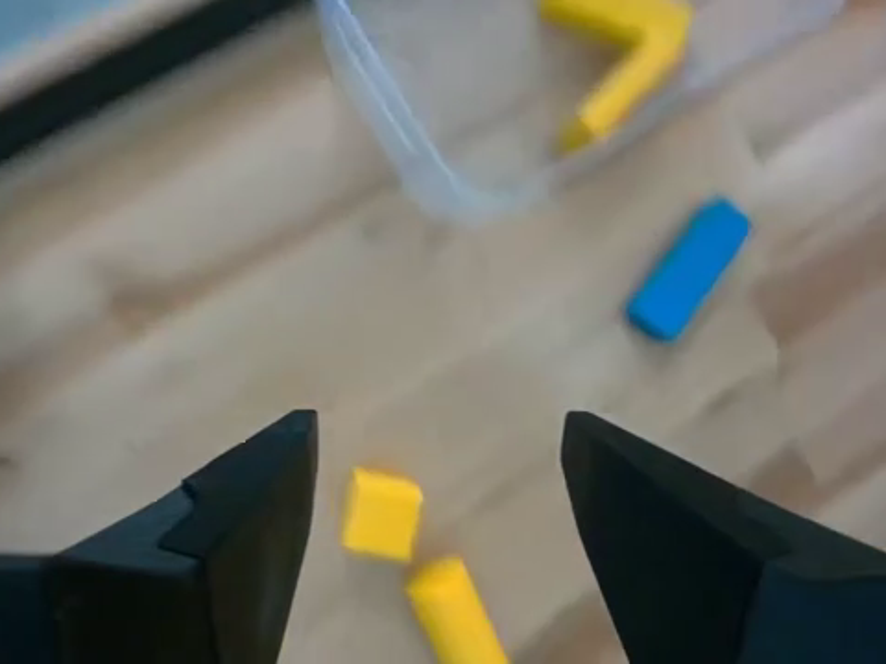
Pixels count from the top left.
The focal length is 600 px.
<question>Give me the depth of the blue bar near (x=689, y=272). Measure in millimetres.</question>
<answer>The blue bar near (x=689, y=272) has a depth from the camera of 299 millimetres.</answer>
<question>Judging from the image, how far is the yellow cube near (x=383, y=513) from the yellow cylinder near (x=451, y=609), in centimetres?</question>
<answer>Taking depth into account, the yellow cube near (x=383, y=513) and the yellow cylinder near (x=451, y=609) are 5.5 centimetres apart.</answer>
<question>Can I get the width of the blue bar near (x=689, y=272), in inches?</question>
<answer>A grasp on the blue bar near (x=689, y=272) requires a jaw opening of about 1.2 inches.</answer>
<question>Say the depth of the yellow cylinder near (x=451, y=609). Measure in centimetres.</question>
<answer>The yellow cylinder near (x=451, y=609) has a depth from the camera of 26.6 centimetres.</answer>
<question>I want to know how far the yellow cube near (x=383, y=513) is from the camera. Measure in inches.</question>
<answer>The camera is separated from the yellow cube near (x=383, y=513) by 10.2 inches.</answer>
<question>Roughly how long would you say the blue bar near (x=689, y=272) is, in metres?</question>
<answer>The span of the blue bar near (x=689, y=272) along its longest direction is 0.082 metres.</answer>
